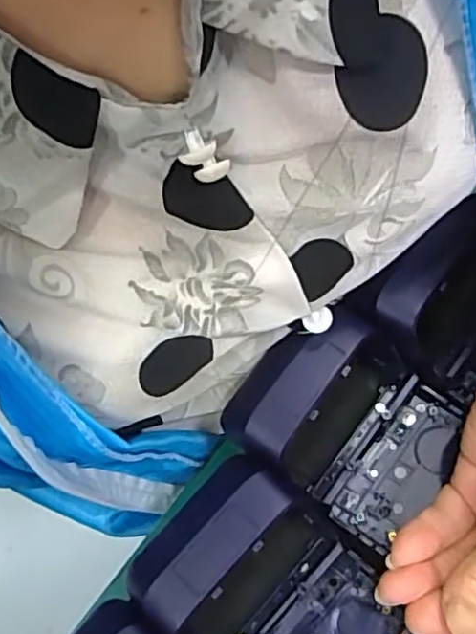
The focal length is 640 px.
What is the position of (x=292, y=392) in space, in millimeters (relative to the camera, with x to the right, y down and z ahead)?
(25, 34, 284)

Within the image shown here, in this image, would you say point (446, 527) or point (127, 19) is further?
point (446, 527)

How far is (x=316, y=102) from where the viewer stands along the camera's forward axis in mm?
206

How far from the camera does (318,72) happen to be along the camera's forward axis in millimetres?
204

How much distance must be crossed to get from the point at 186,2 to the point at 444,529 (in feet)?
0.699

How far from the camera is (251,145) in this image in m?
0.210

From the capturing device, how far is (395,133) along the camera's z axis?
0.219 meters

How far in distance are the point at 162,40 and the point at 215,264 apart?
0.073 metres

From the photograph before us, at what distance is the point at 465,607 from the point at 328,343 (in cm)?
12.3

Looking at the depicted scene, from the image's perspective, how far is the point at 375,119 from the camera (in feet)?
0.702

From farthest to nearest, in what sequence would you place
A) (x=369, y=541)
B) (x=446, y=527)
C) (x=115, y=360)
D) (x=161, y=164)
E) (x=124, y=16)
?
(x=369, y=541) > (x=446, y=527) > (x=115, y=360) > (x=161, y=164) > (x=124, y=16)

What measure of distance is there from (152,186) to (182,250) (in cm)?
2.8

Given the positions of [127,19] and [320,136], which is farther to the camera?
[320,136]

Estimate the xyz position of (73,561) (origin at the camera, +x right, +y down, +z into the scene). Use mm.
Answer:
(-303, 451, 1133)

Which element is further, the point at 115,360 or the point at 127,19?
the point at 115,360

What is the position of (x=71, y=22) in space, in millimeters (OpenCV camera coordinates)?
(-45, -78, 185)

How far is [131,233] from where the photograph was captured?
0.746 feet

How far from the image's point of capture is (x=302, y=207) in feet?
0.751

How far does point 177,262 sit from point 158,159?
3.7 centimetres

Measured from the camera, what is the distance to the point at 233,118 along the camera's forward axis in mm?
204

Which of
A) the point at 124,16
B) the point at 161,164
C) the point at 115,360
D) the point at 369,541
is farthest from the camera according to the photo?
the point at 369,541

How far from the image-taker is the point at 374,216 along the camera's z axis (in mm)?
241

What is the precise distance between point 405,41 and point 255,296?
0.098 m
